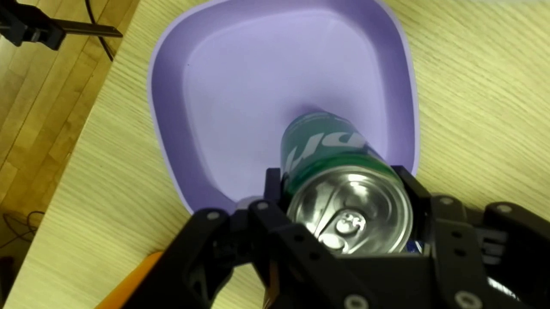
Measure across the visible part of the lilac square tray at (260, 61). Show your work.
Physical size ≈ 18.7 cm
Opposite edges: (154, 121), (411, 65)
Size in the image = √((411 - 154)² + (121 - 65)²) = 263 px
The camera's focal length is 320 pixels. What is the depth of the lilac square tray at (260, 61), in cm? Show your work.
Distance from the camera = focal length · physical size / size in the image = 320 · 18.7 / 263 = 22.8 cm
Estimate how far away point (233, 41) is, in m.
0.232
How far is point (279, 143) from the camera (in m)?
0.253
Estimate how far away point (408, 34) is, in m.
0.222
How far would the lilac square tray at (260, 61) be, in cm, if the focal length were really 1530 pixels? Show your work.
Distance from the camera = focal length · physical size / size in the image = 1530 · 18.7 / 263 = 108.8 cm
